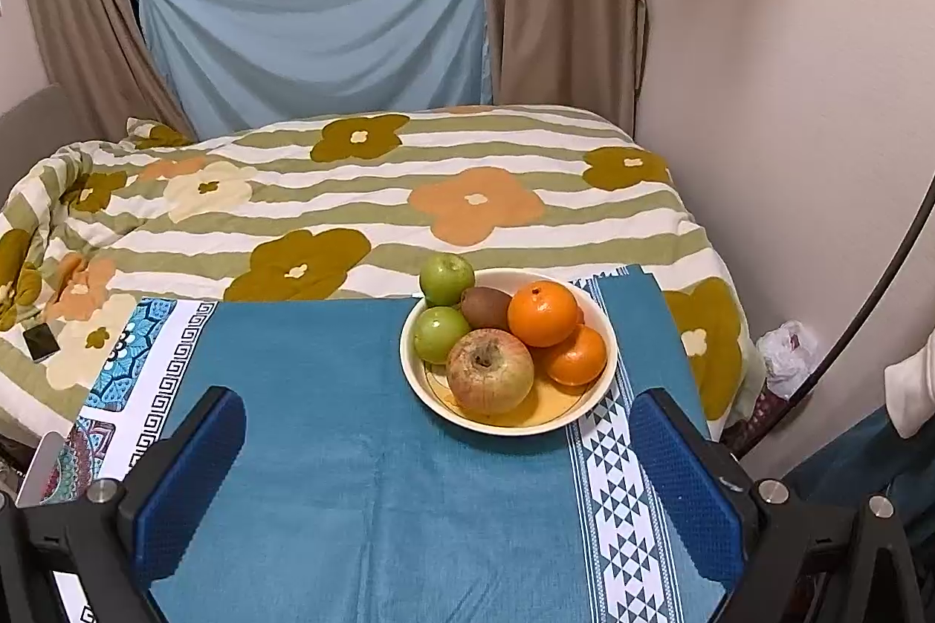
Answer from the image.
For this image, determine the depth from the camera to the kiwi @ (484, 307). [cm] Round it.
40 centimeters.
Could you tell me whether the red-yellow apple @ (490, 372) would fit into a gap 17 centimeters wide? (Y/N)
Y.
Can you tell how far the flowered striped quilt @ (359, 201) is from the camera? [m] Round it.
1.01 meters.
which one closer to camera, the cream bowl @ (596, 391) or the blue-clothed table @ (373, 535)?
The blue-clothed table.
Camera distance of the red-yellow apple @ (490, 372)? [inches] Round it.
14 inches.
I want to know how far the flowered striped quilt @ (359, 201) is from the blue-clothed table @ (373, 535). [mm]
795 millimeters.
